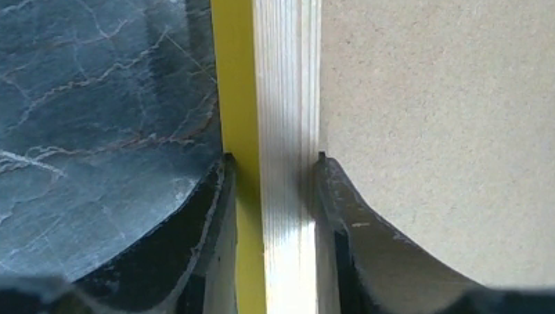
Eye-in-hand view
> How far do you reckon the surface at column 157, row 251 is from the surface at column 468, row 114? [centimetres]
12.1 centimetres
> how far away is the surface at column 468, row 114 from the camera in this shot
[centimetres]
18.1 centimetres
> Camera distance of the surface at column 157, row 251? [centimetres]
9.1 centimetres
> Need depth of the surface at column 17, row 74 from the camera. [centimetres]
11.4 centimetres
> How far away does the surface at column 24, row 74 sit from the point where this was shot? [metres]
0.115 metres
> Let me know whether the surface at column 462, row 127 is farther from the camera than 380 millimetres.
No
